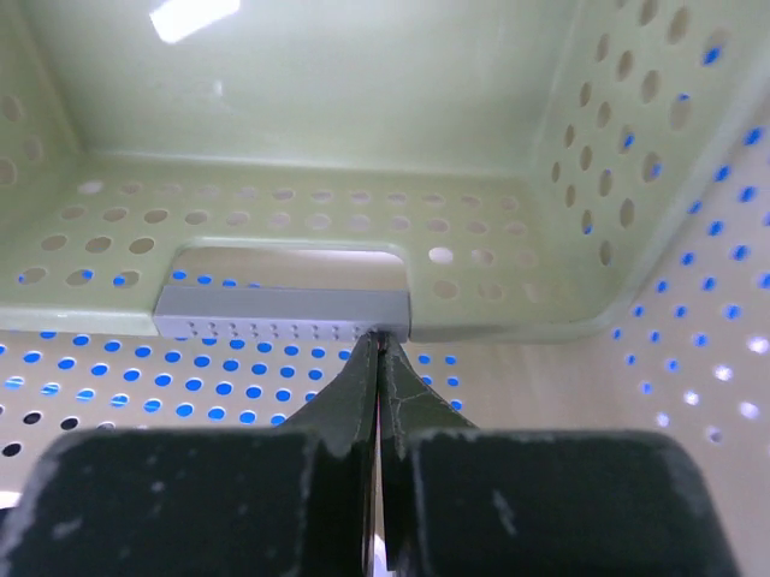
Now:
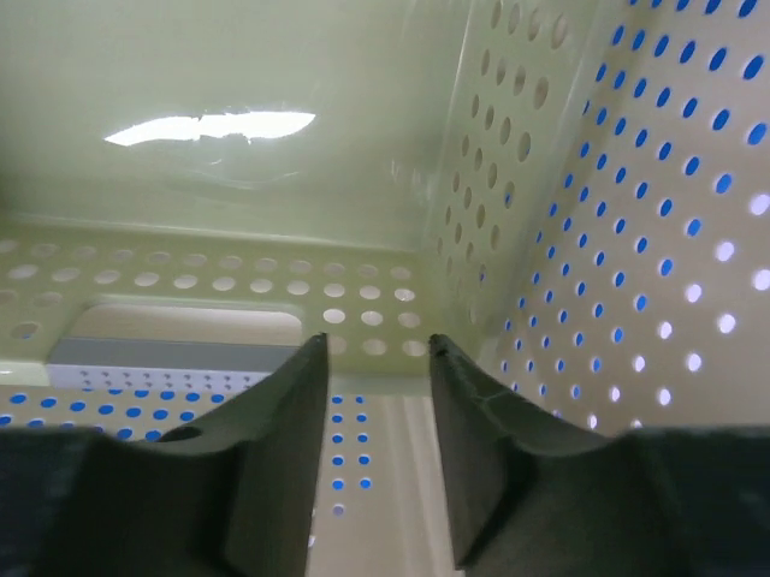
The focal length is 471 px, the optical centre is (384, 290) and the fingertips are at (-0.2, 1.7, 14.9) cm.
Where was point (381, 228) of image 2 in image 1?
[483, 153]
